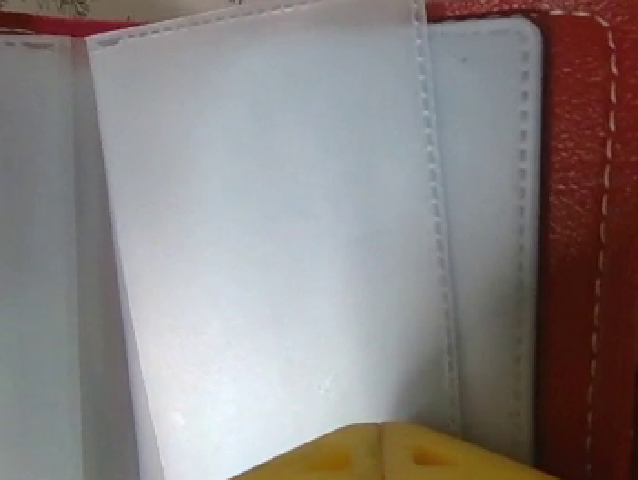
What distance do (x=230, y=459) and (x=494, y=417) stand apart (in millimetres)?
42

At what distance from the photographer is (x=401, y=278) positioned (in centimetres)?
8.5

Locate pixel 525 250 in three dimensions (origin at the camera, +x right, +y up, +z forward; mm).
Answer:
(23, -1, 78)

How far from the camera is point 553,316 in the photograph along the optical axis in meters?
0.078

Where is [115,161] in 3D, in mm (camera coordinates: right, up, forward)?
(-29, 11, 104)

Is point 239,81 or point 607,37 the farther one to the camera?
point 239,81

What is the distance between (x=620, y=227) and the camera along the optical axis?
73 mm

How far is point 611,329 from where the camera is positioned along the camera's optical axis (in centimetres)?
7.4

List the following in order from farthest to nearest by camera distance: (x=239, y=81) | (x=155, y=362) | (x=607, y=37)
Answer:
1. (x=155, y=362)
2. (x=239, y=81)
3. (x=607, y=37)

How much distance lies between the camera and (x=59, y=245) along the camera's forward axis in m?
0.106

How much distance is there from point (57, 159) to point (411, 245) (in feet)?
0.176

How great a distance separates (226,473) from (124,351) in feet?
0.080

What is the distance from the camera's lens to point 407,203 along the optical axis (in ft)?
0.273

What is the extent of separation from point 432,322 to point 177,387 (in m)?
0.044

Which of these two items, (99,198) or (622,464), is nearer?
(622,464)

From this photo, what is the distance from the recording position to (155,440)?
115mm

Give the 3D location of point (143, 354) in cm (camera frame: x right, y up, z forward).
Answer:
(-2.6, -1.7, 11.1)

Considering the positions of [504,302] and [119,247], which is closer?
[504,302]

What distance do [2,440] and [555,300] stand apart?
8.0 centimetres

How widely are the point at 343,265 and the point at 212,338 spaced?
25 mm

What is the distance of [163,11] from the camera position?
0.123m

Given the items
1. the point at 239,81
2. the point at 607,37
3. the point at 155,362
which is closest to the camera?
the point at 607,37

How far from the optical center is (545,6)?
0.073m
